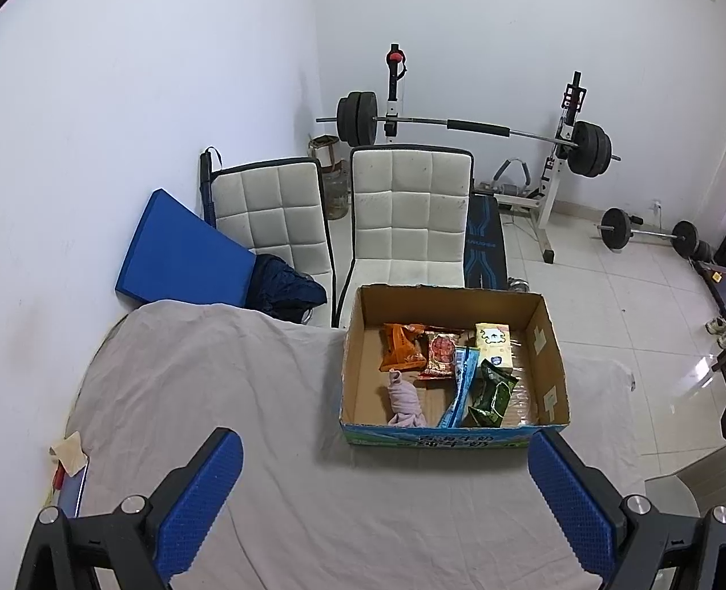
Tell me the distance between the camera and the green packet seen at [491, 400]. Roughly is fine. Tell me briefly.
About 49 cm.
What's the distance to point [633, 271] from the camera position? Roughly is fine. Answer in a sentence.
I'd say 176 cm.
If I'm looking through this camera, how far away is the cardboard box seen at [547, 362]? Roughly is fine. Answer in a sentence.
It's roughly 51 cm from the lens.
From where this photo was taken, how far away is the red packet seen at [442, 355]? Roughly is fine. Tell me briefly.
Roughly 59 cm from the viewpoint.
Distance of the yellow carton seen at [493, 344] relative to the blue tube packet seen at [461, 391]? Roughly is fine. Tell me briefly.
Roughly 10 cm.
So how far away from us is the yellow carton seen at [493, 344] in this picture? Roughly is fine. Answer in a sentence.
The yellow carton seen at [493, 344] sits about 56 cm away.
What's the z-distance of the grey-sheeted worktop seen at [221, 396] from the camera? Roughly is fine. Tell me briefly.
57 cm, roughly.
